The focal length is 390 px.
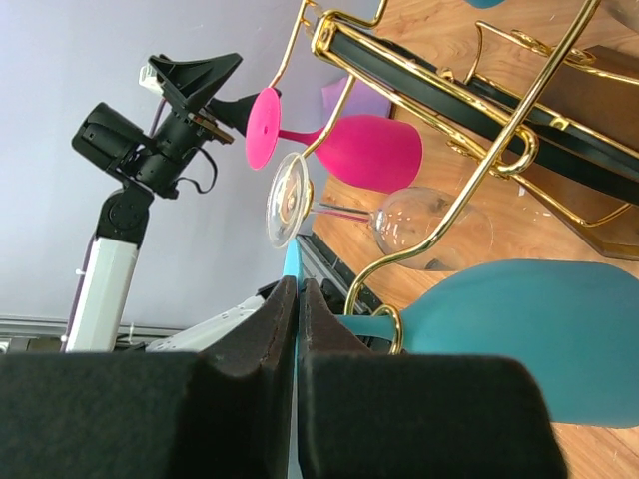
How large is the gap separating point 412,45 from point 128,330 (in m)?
0.828

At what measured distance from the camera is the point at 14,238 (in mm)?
745

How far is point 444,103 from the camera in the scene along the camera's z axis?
165mm

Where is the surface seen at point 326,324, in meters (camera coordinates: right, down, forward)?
(0.003, 0.022, 0.097)

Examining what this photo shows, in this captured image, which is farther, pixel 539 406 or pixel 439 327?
pixel 439 327

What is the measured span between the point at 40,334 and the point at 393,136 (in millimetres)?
829

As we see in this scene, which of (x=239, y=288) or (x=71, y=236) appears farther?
(x=239, y=288)

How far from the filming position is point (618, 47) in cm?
35.3

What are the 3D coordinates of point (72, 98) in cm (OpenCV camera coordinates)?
(-44.1, -25.0, 69.4)

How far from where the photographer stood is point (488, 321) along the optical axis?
155mm

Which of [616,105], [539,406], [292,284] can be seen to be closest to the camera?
[539,406]

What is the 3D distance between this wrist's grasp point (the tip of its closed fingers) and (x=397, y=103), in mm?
96

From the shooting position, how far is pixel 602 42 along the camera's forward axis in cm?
36.8

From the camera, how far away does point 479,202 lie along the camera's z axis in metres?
0.470

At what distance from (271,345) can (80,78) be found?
2.601 ft

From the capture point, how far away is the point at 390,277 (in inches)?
23.66

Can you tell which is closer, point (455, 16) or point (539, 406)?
point (539, 406)

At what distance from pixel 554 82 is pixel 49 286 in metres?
0.934

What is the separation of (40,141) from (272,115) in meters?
0.583

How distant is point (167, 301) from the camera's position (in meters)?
0.904

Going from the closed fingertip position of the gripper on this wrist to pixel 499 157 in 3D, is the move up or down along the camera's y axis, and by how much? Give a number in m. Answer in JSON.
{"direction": "up", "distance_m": 0.050}

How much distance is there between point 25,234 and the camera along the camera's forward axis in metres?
0.748

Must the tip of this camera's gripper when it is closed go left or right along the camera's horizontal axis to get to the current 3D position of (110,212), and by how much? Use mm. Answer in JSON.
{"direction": "left", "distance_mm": 255}

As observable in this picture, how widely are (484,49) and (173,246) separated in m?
0.698

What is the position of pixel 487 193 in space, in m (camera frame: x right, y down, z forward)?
(0.204, -0.052, 0.461)

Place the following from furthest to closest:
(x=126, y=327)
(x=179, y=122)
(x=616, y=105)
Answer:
(x=126, y=327), (x=179, y=122), (x=616, y=105)

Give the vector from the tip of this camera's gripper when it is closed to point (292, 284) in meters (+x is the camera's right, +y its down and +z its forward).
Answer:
(-0.002, -0.003, -0.015)
